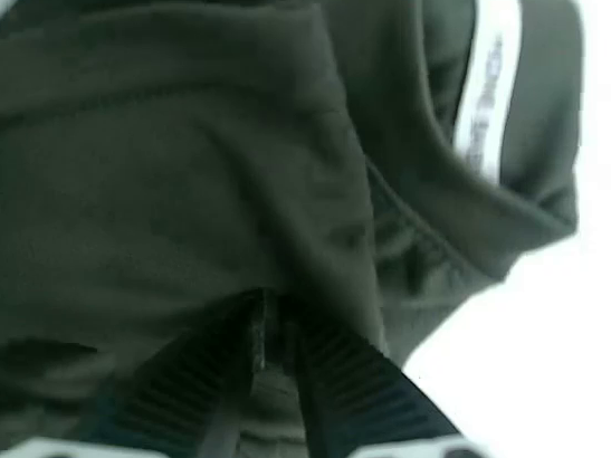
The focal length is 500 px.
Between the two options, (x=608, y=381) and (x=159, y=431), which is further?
(x=608, y=381)

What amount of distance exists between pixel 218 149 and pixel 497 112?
5.7cm

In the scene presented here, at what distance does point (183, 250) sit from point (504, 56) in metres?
0.080

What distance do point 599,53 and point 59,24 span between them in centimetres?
11.5

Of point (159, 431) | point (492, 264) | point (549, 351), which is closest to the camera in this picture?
point (159, 431)

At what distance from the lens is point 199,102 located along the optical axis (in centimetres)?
10.7

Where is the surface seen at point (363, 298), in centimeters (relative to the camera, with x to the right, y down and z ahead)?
(1.4, 1.7, 12.0)

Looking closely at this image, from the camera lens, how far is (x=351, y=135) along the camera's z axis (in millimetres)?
106

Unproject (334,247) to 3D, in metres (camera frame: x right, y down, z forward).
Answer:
(0.007, 0.004, 0.116)

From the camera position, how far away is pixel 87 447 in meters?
0.075

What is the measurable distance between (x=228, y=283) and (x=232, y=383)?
0.030 meters

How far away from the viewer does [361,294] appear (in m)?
0.120

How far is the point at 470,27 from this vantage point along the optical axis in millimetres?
91

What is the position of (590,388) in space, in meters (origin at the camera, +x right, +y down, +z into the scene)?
(0.080, 0.045, 0.142)

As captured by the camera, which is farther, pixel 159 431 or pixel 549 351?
pixel 549 351

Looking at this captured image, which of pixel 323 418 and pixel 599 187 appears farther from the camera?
pixel 599 187

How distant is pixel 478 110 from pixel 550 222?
1.03 inches

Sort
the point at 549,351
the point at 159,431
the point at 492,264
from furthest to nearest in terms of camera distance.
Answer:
the point at 549,351 > the point at 492,264 > the point at 159,431

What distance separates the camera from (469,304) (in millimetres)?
132

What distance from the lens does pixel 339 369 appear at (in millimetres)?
100

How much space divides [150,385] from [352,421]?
0.124 ft

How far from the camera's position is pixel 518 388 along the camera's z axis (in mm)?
141

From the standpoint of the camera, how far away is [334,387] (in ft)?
0.311
